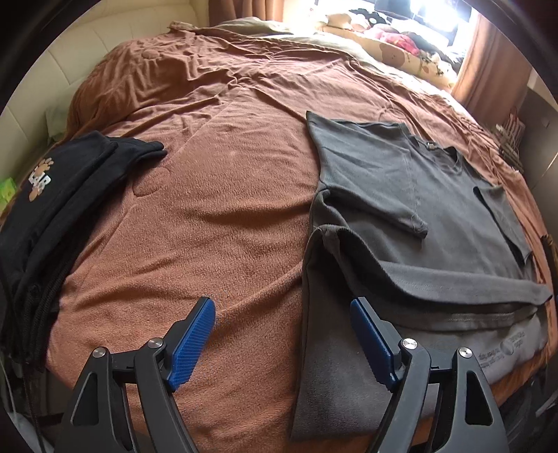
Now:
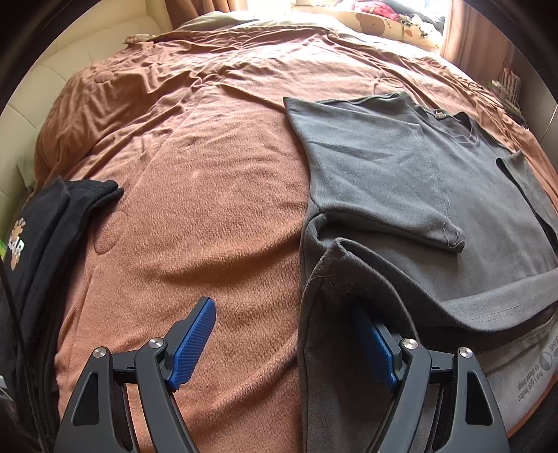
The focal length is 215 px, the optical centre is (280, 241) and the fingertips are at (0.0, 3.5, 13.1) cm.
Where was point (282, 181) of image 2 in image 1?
[299, 170]
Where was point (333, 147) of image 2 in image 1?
[339, 154]
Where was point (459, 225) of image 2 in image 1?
[425, 221]
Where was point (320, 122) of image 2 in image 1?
[332, 135]
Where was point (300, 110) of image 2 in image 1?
[318, 124]
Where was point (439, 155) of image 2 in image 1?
[420, 174]
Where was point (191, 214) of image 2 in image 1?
[230, 178]
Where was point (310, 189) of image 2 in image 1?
[320, 177]
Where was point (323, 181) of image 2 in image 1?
[329, 173]
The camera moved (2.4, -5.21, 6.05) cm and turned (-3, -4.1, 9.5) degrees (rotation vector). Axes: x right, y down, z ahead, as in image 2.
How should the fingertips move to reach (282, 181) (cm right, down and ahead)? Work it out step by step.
Match in image 1: (299, 170)
Lens distortion: too large to triangulate
Depth by eye ≈ 18.9 cm
Right of the camera ≈ 0.2 cm
Down from the camera ≈ -5.5 cm
Offset = (right, down, depth) − fingertips = (0.2, -5.5, 18.9) − (0.0, 3.5, 13.1) = (0.2, -9.0, 5.8) cm
Between the fingers? no
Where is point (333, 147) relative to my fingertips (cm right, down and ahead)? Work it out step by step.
Match in image 1: (339, 154)
Lens distortion: too large to triangulate
Depth by eye ≈ 19.6 cm
Right of the camera ≈ 5.3 cm
Down from the camera ≈ -9.5 cm
Offset = (right, down, depth) − fingertips = (5.3, -9.5, 19.6) − (0.0, 3.5, 13.1) = (5.3, -13.0, 6.5) cm
Between the fingers? no
